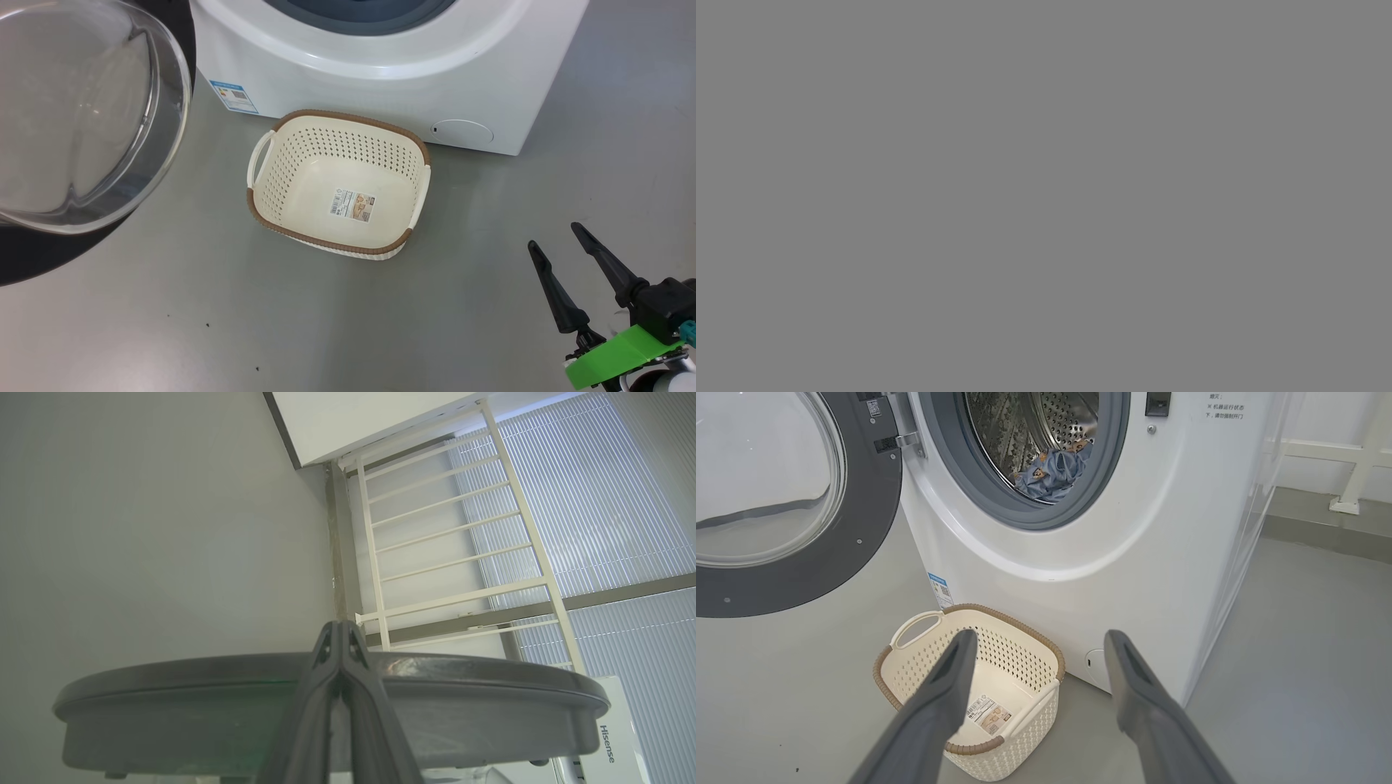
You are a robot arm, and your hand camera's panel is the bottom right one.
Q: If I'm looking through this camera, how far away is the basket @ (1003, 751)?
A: I'd say 390 mm.
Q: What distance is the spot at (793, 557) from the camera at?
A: 448 mm from the camera.
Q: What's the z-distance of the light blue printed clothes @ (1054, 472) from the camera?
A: Approximately 509 mm.
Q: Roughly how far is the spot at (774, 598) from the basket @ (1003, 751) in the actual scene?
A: Looks like 400 mm.
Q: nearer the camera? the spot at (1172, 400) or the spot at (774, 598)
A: It looks like the spot at (1172, 400) is nearer.
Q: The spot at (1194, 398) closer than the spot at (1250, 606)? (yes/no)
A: yes
